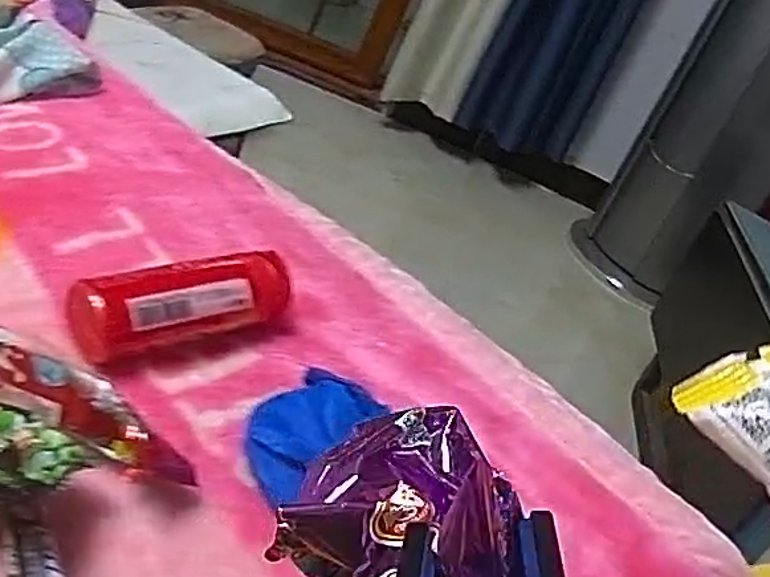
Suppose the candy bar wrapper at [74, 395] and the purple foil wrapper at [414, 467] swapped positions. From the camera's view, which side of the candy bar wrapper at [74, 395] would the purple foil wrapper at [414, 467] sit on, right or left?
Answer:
left
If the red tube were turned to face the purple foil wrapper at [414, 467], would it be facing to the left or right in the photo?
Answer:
right
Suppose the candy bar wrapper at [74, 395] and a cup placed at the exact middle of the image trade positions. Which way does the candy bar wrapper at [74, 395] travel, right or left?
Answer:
right
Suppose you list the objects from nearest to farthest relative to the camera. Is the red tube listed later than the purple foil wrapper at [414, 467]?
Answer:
yes
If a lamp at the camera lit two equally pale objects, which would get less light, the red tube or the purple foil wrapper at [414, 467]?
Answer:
the red tube
